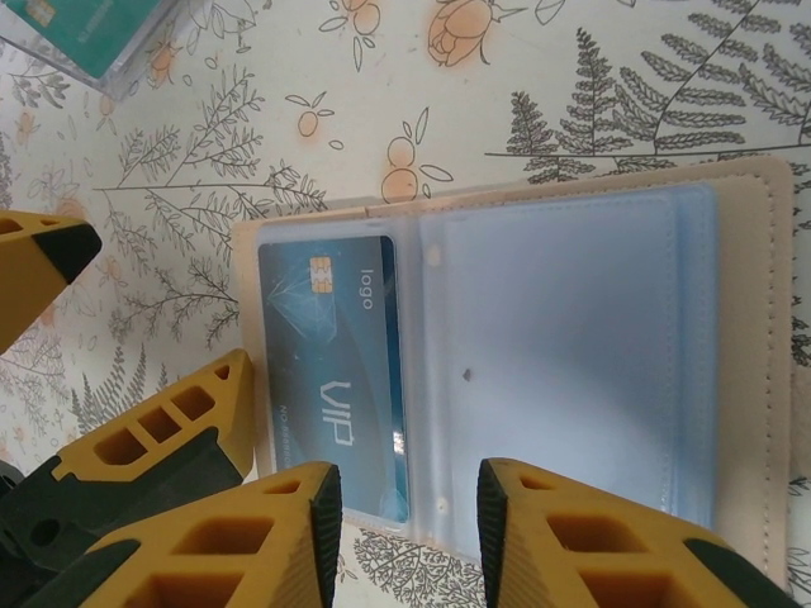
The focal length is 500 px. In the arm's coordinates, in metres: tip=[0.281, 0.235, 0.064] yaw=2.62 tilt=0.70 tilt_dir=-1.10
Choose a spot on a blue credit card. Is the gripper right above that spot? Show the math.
Blue credit card: pixel (332, 367)
Where the gripper would land: (508, 420)
Gap right in the picture ≈ -0.058 m
Gap up in the picture ≈ 0.007 m
Picture right, in the arm's axes = (cos(yaw), sin(yaw)) = (cos(2.62), sin(2.62)) = (-0.867, 0.498)
Picture up, in the arm's axes = (-sin(yaw), cos(yaw)) = (-0.498, -0.867)
Move = gap right × picture right + gap up × picture up = -0.058 × (-0.867, 0.498) + 0.007 × (-0.498, -0.867) = (0.047, -0.035) m
Goal = tip + move = (0.281, 0.235) + (0.047, -0.035) = (0.328, 0.200) m
Distance to move = √(0.047² + (-0.035)²) = 0.059 m
Lined up (within 0.02 m)? 0.059 ≥ 0.02, so no
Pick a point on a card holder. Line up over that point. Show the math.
Card holder: pixel (748, 367)
Where the gripper would land: (508, 420)
Gap right in the picture ≈ 0.051 m
Gap up in the picture ≈ 0.020 m
Picture right, in the arm's axes = (cos(yaw), sin(yaw)) = (cos(2.62), sin(2.62)) = (-0.867, 0.498)
Picture up, in the arm's axes = (-sin(yaw), cos(yaw)) = (-0.498, -0.867)
Move = gap right × picture right + gap up × picture up = 0.051 × (-0.867, 0.498) + 0.020 × (-0.498, -0.867) = (-0.054, 0.008) m
Goal = tip + move = (0.281, 0.235) + (-0.054, 0.008) = (0.227, 0.243) m
Distance to move = √((-0.054)² + 0.008²) = 0.055 m
Lined up before moving (within 0.02 m)? 0.055 ≥ 0.02, so no
